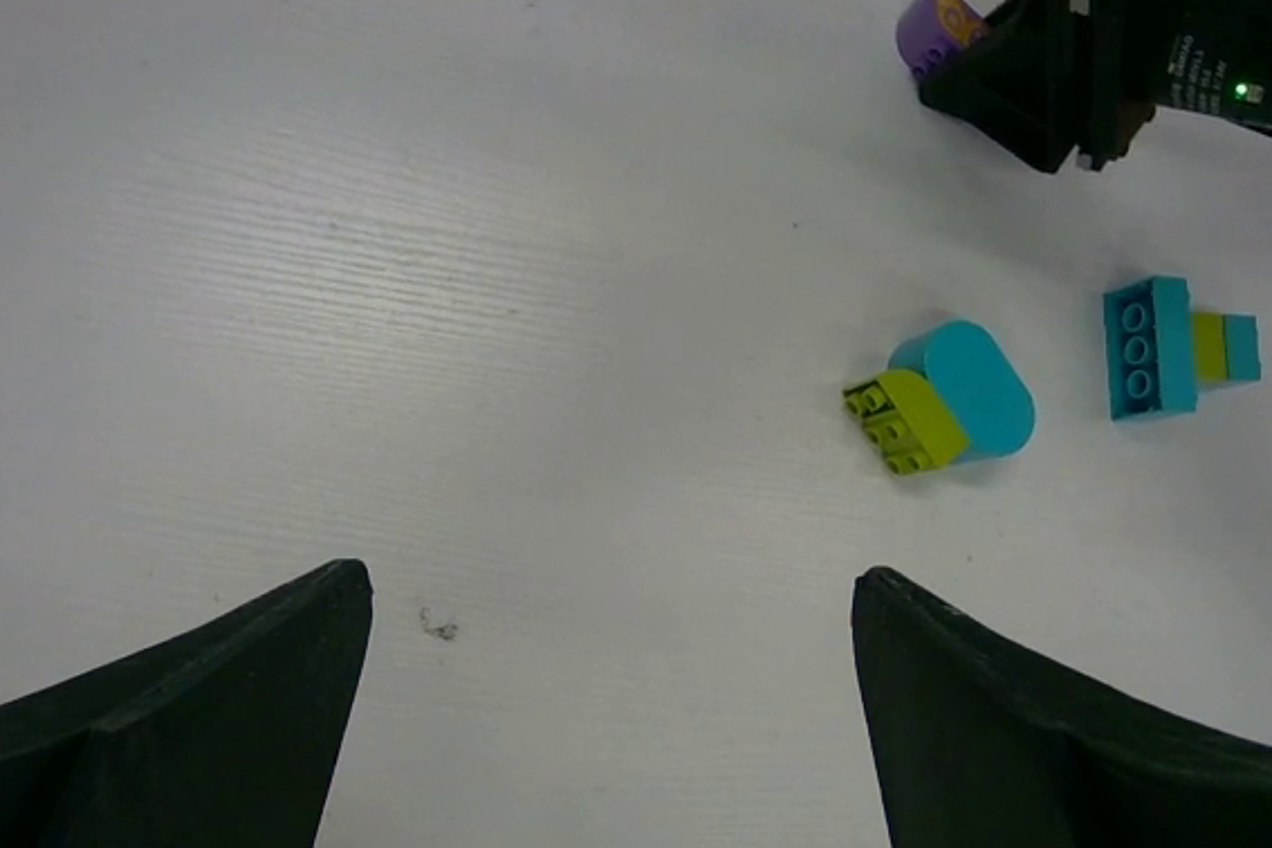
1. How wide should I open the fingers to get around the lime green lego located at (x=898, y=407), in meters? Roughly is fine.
0.03 meters.
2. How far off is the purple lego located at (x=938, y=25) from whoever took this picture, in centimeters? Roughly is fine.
38 centimeters.
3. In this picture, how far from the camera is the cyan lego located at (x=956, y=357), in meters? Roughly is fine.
0.37 meters.
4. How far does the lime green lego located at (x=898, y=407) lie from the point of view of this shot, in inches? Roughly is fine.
14 inches.
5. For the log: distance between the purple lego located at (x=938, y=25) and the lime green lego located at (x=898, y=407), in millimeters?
170 millimeters.
